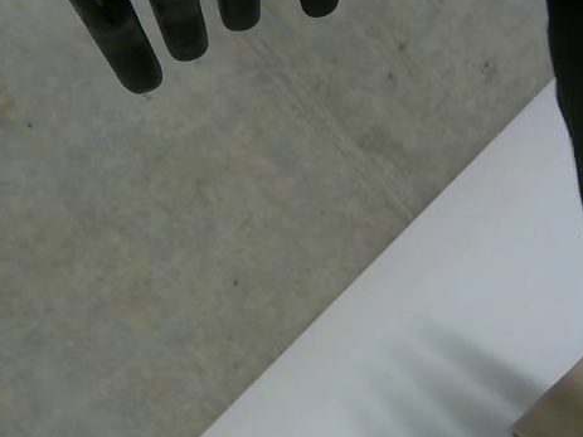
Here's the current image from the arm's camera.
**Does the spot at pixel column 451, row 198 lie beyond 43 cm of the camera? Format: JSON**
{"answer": true}

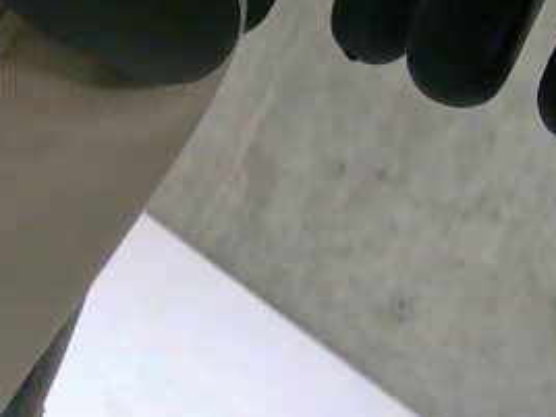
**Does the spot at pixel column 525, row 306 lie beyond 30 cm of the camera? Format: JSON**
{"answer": true}

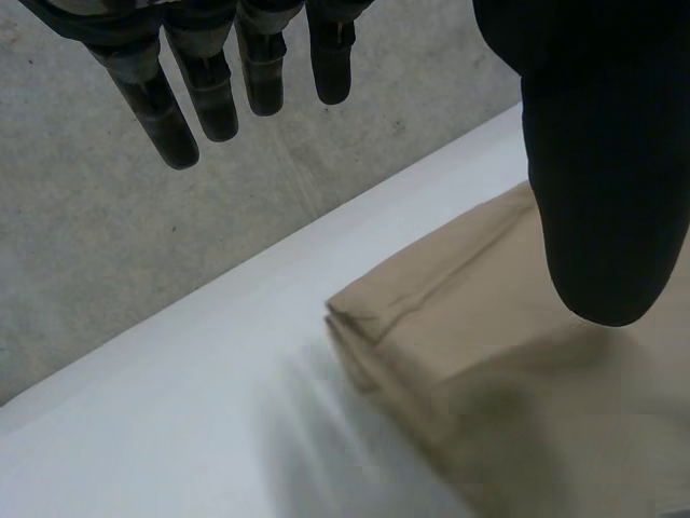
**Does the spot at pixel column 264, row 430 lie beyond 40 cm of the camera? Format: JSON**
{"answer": false}

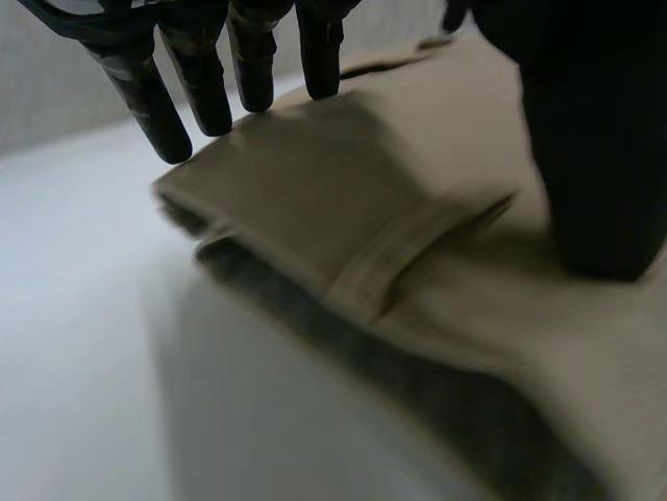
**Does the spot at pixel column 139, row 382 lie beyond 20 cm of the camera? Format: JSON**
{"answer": true}

